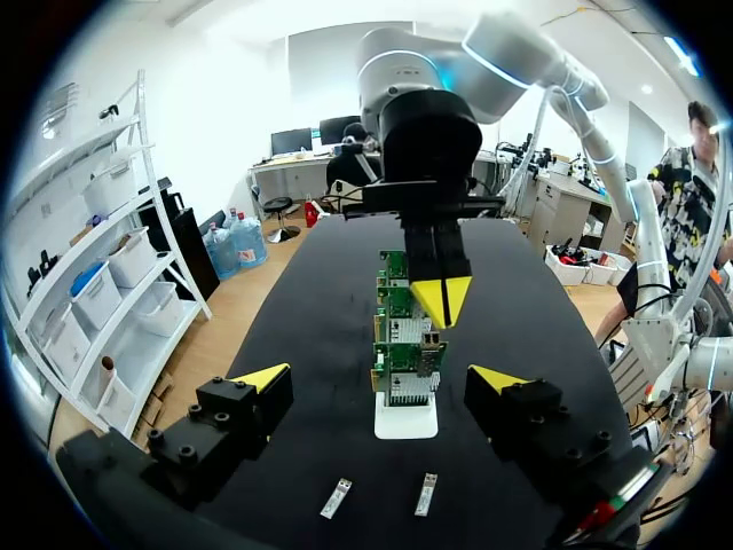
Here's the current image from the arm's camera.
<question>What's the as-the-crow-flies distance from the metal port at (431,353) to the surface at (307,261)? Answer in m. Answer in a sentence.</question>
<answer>The surface at (307,261) lies at a distance from the metal port at (431,353) of about 0.461 m.</answer>
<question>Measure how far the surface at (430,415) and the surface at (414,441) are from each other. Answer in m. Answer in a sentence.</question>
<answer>The distance of the surface at (430,415) from the surface at (414,441) is about 0.042 m.</answer>
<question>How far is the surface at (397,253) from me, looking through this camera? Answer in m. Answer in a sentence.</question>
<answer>From the viewpoint of this photo, the surface at (397,253) is 0.317 m away.</answer>
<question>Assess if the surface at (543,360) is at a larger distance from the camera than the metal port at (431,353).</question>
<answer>Yes</answer>
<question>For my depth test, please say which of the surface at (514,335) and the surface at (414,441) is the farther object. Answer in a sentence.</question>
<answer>Between the surface at (514,335) and the surface at (414,441), the one lying at greater depth is the surface at (514,335).</answer>
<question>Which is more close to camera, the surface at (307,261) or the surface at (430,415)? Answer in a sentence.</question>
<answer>Out of the surface at (307,261) and the surface at (430,415), closest to the camera is the surface at (430,415).</answer>
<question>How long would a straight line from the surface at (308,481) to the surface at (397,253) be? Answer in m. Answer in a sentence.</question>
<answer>The segment joining the surface at (308,481) and the surface at (397,253) has a length of 0.317 m.</answer>
